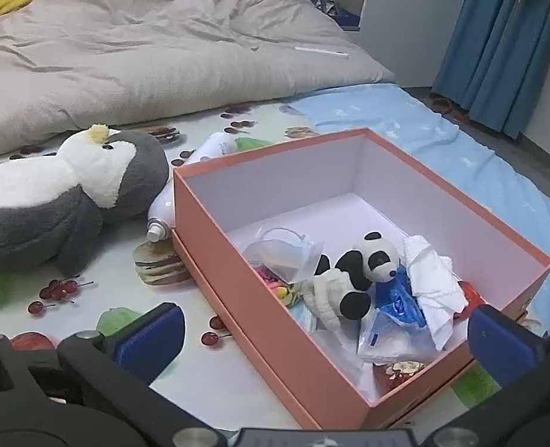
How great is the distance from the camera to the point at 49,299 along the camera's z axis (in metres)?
0.474

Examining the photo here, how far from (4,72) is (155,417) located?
3.238ft

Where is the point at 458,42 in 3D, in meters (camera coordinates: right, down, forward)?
(1.070, -1.080, 2.316)

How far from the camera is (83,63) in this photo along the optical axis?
80.1 centimetres

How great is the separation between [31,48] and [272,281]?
0.819m

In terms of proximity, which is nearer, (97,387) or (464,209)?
(97,387)

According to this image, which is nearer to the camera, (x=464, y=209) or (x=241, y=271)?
(x=241, y=271)

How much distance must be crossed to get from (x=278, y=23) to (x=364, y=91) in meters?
0.418

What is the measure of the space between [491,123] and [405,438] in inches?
102.84

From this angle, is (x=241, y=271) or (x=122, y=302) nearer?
(x=241, y=271)

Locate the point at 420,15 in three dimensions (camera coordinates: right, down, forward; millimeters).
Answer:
(776, -1140, 2137)

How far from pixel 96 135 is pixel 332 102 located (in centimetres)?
59.9

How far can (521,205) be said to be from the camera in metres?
0.758

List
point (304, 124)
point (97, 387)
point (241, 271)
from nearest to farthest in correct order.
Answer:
point (97, 387) → point (241, 271) → point (304, 124)

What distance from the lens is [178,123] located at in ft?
2.679

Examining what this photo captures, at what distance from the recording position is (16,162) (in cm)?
48.9

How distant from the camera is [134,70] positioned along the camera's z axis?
774 millimetres

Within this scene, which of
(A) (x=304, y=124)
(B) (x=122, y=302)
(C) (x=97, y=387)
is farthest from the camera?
(A) (x=304, y=124)

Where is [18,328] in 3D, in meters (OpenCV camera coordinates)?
(-0.296, 0.119, 0.434)

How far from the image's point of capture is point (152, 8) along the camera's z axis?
1.129m

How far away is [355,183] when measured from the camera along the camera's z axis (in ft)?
2.288

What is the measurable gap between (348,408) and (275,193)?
35.7cm

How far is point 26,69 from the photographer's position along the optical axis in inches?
32.04
